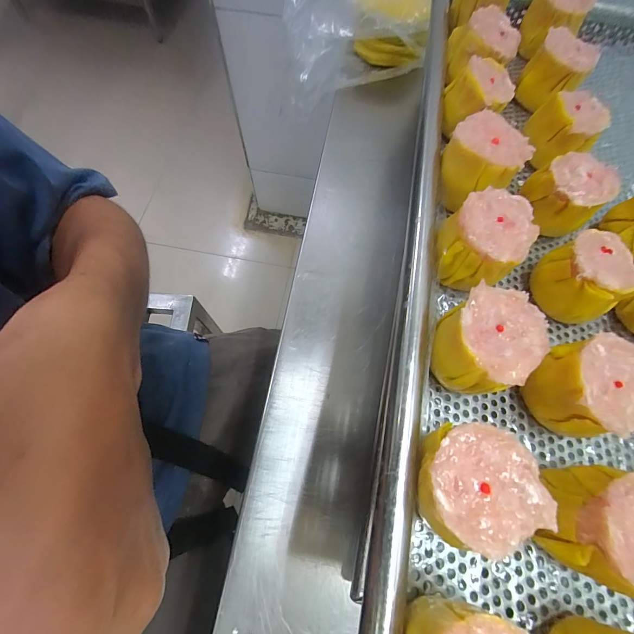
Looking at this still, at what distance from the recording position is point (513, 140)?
152mm

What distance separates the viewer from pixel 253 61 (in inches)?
27.09

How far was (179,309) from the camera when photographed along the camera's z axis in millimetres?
555

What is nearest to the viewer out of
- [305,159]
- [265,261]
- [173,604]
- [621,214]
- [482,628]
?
[482,628]

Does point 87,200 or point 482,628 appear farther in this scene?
point 87,200

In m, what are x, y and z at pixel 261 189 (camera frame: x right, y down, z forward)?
(-0.198, -0.454, 1.140)

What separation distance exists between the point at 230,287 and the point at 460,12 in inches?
43.92

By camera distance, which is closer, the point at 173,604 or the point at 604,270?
the point at 604,270

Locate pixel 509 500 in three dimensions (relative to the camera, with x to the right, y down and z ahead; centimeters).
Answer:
(5.6, 5.4, 9.4)

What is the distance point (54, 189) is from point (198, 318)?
397mm

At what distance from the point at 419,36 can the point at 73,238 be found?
1.110 ft

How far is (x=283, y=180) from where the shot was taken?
41.57 inches

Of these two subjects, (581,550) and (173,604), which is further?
(173,604)

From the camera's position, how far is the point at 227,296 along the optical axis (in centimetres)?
124.4

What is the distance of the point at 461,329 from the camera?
11.3 cm

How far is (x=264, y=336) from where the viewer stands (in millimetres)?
469

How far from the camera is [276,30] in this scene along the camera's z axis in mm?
542

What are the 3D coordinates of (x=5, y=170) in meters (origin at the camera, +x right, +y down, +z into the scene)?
(-0.203, -0.096, 0.209)

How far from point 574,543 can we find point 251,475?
0.149 metres

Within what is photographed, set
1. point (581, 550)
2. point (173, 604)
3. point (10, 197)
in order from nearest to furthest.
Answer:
point (581, 550), point (10, 197), point (173, 604)

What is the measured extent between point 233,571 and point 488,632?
0.139m

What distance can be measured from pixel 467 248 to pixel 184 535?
17.80 inches

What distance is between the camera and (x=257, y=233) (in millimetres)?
1279
